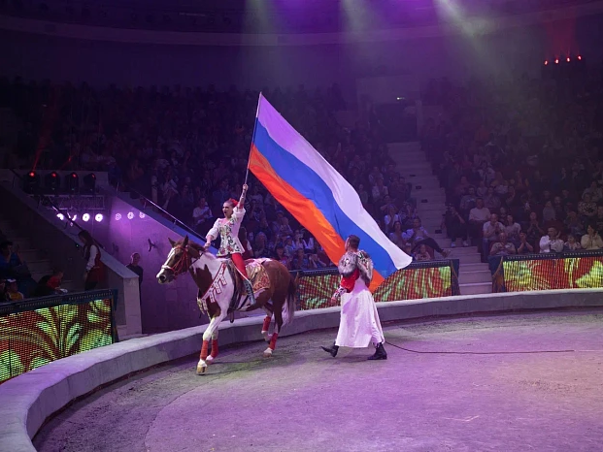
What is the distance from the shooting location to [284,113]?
2859 cm

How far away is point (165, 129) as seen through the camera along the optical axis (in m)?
25.4

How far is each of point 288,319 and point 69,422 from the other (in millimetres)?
5379

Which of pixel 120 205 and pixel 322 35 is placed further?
pixel 322 35

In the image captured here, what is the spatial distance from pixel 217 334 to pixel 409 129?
68.4ft

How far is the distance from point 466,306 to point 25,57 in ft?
65.3

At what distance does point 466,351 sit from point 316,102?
63.1ft

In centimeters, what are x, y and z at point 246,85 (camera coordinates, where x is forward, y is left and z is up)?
(3185, 245, 622)

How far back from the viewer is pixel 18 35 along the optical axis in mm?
27224

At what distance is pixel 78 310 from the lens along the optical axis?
11323 millimetres

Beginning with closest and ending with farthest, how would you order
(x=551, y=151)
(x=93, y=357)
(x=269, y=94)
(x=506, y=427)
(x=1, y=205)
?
(x=506, y=427) < (x=93, y=357) < (x=1, y=205) < (x=551, y=151) < (x=269, y=94)

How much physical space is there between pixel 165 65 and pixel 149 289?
14.2 m

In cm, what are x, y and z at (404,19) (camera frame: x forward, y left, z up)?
(3164, -452, 906)

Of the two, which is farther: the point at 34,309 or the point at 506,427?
the point at 34,309

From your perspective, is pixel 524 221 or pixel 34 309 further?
pixel 524 221

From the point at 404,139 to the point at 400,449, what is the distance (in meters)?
25.4

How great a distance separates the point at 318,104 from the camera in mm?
29418

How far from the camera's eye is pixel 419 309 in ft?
52.7

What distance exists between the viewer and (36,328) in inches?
410

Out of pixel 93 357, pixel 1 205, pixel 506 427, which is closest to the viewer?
pixel 506 427

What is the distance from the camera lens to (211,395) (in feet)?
30.7

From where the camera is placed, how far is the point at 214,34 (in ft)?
100.0

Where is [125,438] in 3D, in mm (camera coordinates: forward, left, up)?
(7469, 1831, -2221)
